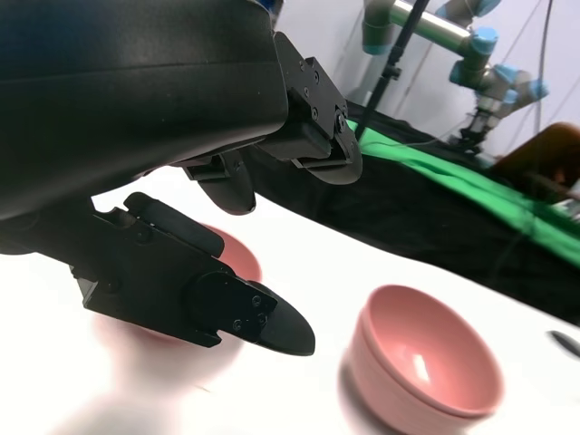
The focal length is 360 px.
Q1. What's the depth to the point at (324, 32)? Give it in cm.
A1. 203.6 centimetres.

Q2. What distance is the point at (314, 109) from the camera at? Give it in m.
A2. 0.124 metres.

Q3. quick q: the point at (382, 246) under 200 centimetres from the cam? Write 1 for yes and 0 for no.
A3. 1

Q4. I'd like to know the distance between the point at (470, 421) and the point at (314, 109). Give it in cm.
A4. 23.2 centimetres.

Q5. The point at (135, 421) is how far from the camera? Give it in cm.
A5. 21.1 centimetres.

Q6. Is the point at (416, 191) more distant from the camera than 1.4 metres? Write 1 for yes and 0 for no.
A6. 0

